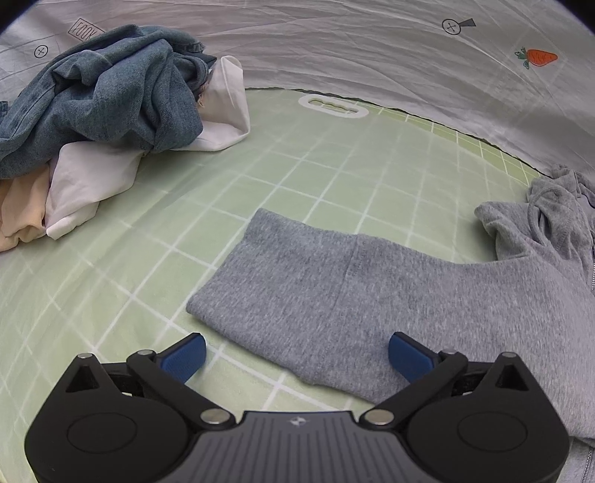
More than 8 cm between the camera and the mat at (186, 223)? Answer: Yep
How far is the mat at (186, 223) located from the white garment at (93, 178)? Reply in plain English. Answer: 11.0 cm or so.
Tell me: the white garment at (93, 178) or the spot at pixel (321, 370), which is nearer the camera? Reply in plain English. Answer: Going with the spot at pixel (321, 370).
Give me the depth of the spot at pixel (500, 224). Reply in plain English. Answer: About 17.1 cm from the camera.
